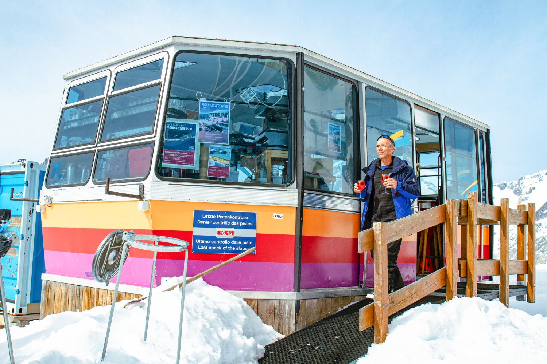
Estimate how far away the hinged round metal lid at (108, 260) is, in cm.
264.1
